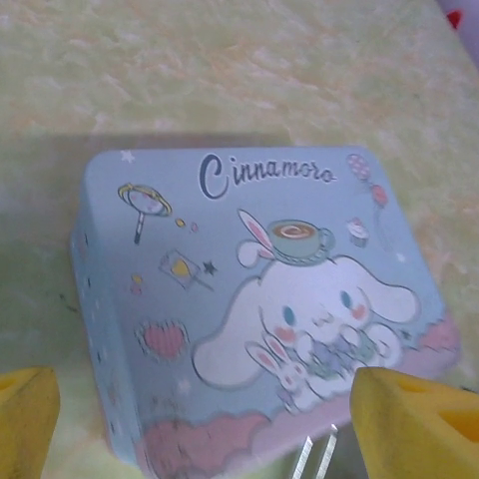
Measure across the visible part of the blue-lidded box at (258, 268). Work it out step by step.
True size ~ 12.9 cm
Edge pixels: (235, 148), (294, 446)
Apparent size = sqrt((294 - 235)**2 + (446 - 148)**2) = 304 px
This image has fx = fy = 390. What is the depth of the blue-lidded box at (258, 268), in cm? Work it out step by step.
Distance = focal length * true size / apparent size = 390 * 12.9 / 304 = 16.5 cm
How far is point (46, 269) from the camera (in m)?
0.20
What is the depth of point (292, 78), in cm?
35.9
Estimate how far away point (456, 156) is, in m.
0.43
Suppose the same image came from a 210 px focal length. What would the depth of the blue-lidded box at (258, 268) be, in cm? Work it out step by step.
Distance = focal length * true size / apparent size = 210 * 12.9 / 304 = 8.9 cm
